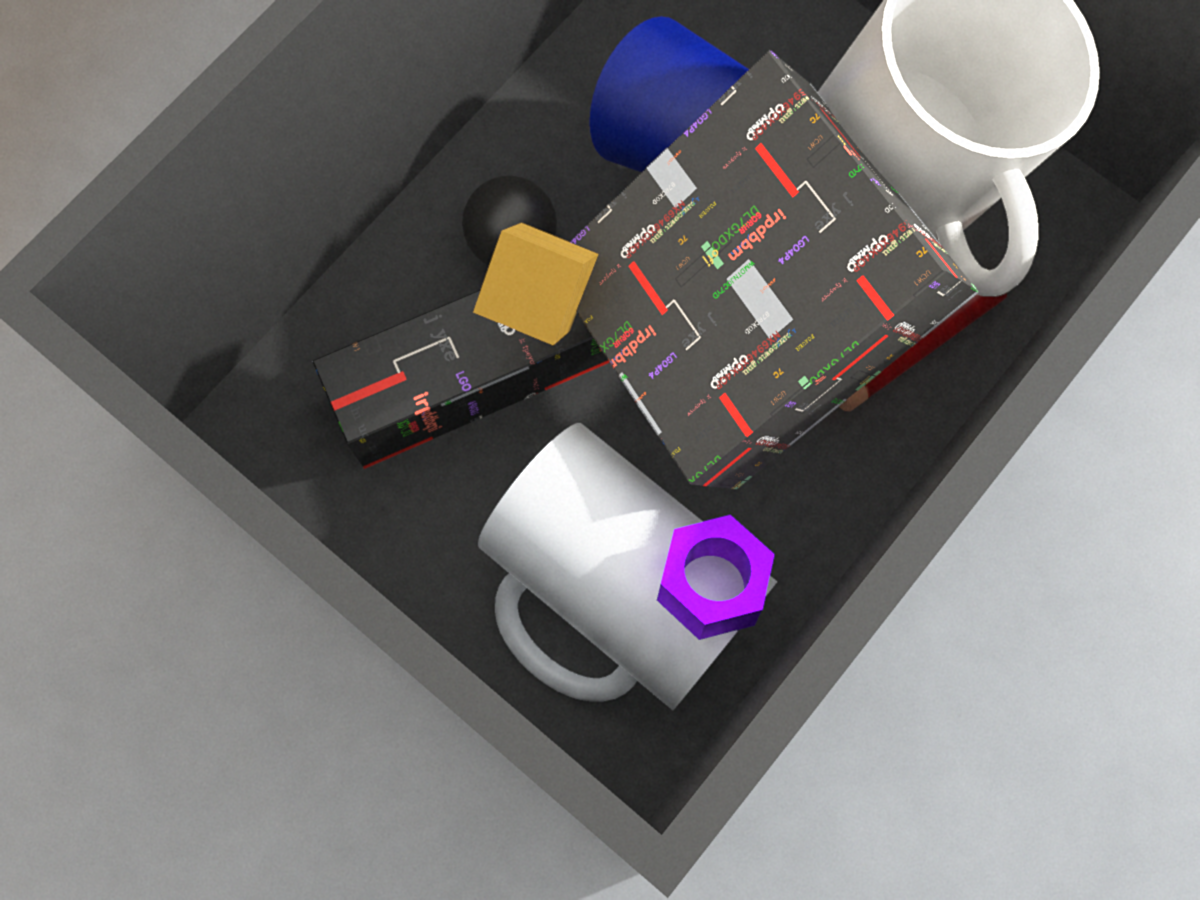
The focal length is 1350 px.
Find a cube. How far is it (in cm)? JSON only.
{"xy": [535, 283], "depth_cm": 50.1}
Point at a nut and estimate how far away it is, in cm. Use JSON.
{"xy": [728, 548], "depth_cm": 51.1}
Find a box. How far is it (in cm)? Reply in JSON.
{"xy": [759, 277], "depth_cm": 49.2}
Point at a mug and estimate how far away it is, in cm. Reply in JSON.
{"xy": [978, 96], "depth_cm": 56.0}
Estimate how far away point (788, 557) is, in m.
0.599
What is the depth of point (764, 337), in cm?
48.9
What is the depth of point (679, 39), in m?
0.571
